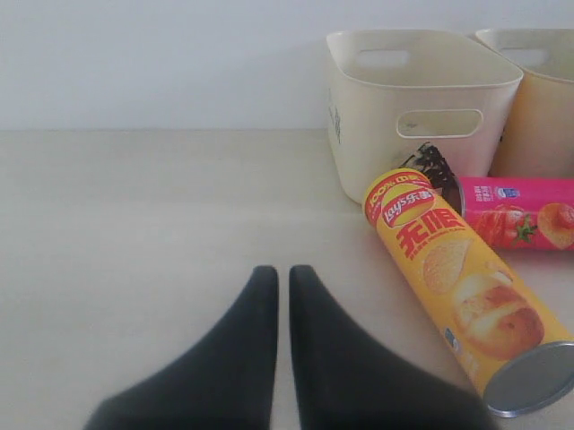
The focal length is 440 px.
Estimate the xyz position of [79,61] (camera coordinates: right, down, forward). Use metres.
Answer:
(-0.296, -0.193, 0.642)

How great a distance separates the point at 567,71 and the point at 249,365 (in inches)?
26.97

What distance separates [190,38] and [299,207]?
0.299m

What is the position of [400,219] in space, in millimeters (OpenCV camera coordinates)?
(101, 21, 386)

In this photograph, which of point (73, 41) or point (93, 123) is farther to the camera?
point (93, 123)

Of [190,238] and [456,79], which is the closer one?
[190,238]

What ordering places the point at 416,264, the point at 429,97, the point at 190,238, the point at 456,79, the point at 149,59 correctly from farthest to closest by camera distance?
the point at 149,59 → the point at 456,79 → the point at 190,238 → the point at 429,97 → the point at 416,264

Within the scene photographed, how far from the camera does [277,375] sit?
1.056ft

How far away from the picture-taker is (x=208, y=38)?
0.623 metres

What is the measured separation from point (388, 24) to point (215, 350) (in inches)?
24.20

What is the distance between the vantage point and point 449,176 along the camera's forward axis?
1.462 feet

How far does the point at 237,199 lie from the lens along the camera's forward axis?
52.7cm

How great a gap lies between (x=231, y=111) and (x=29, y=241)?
1.115 feet

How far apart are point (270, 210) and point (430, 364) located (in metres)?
0.240

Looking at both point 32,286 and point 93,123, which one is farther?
point 93,123

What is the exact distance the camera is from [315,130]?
700 mm

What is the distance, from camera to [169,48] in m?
0.631

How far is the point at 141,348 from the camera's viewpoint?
0.345 meters

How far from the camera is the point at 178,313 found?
37.4cm

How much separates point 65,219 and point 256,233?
0.701 ft

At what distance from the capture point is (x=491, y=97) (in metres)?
0.404

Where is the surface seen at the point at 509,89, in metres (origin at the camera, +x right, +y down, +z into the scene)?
(0.205, -0.097, 0.407)

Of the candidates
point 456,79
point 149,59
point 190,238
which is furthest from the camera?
point 149,59
